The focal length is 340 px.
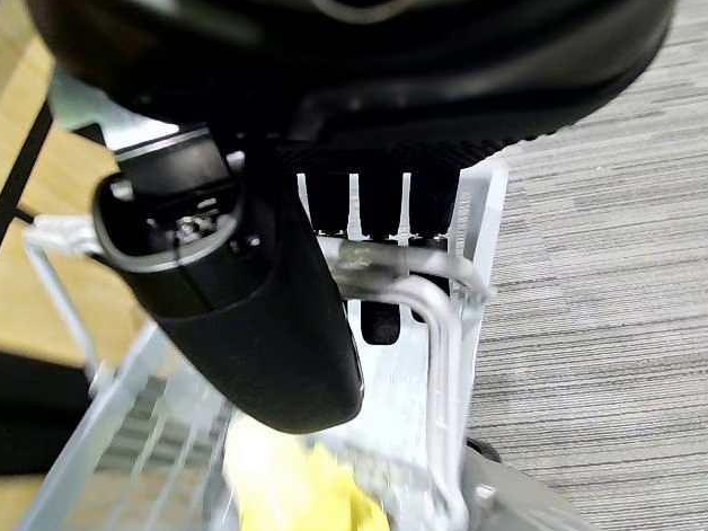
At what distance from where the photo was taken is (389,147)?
0.066 m

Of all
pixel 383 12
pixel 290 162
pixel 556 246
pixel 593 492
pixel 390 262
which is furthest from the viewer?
pixel 556 246

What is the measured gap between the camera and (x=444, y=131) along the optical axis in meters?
0.057

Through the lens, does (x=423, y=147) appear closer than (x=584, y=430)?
Yes

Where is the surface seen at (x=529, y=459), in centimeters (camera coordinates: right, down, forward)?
(27.1, 30.0, 51.4)

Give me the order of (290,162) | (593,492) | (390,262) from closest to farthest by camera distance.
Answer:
(290,162), (390,262), (593,492)

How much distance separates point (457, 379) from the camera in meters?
0.107

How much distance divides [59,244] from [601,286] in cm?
74.9

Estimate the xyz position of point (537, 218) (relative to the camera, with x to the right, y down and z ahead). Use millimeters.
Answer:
(379, -98, 706)

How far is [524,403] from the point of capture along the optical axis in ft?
1.812

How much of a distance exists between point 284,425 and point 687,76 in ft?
3.916

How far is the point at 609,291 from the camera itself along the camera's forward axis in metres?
0.608

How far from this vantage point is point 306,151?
0.064 metres

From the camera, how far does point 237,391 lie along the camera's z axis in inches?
2.99

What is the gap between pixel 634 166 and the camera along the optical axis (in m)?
0.717

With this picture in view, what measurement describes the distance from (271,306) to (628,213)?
83.1 cm

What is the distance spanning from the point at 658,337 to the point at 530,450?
28.8cm

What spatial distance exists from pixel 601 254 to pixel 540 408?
319 millimetres

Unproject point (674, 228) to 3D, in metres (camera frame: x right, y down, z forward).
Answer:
(0.604, -0.070, 0.637)

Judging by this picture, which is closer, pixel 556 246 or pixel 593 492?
pixel 593 492

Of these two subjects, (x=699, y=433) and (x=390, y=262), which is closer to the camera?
(x=390, y=262)

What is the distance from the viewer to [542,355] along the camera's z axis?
0.581 m

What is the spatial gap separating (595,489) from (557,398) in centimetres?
13.0
